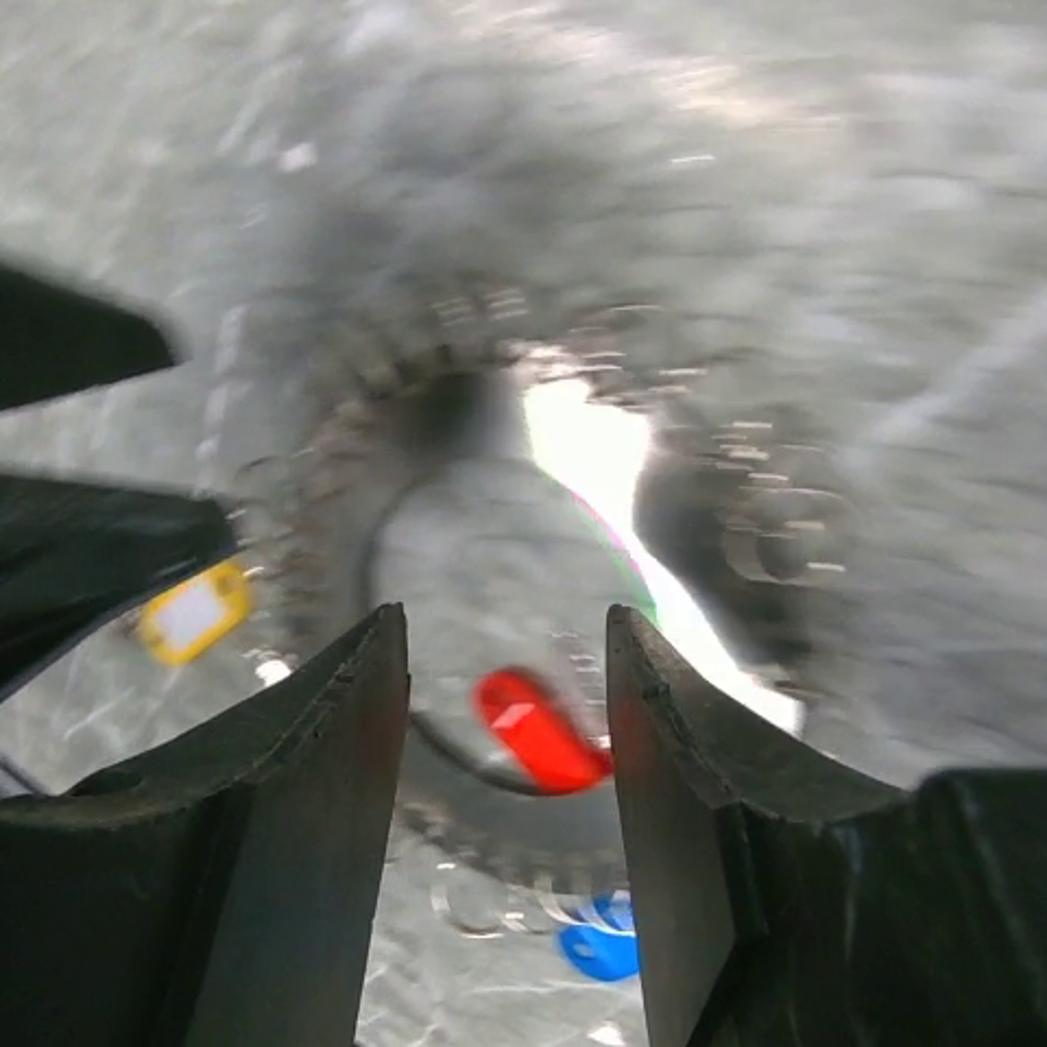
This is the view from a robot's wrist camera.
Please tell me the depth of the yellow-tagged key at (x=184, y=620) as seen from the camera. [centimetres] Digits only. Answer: 26.1
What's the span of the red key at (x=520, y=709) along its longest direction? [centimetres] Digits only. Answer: 3.6
